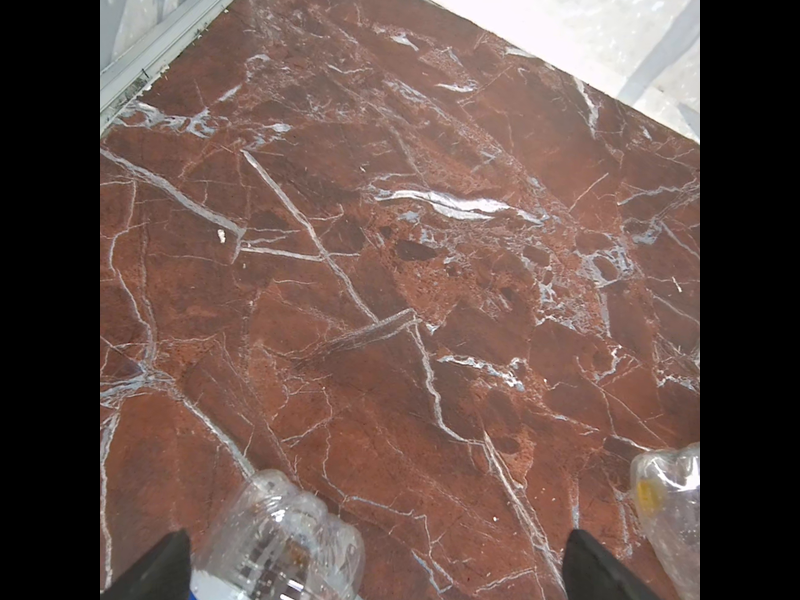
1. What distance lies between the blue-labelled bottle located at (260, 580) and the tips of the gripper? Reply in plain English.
The gap from the gripper tips to the blue-labelled bottle located at (260, 580) is around 7.7cm.
